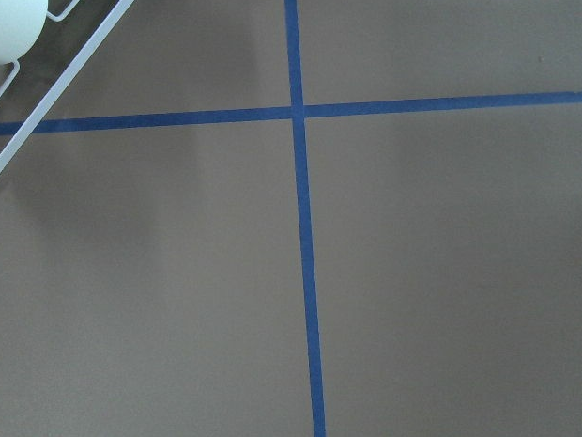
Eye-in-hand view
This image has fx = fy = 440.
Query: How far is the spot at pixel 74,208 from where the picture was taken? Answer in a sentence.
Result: The spot at pixel 74,208 sits about 13.5 inches away.
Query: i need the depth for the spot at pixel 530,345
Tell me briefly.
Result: 14.5 inches or so.
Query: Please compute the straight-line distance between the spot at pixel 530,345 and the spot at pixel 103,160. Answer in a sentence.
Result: I'd say 15.1 inches.
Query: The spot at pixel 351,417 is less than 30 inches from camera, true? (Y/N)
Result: Y
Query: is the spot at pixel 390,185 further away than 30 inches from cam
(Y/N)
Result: N
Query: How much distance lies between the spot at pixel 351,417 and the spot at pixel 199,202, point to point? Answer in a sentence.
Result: It's about 8.5 inches.
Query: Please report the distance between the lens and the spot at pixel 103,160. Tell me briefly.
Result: Roughly 13.6 inches.
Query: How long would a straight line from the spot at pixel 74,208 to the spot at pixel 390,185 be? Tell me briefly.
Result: roughly 10.0 inches
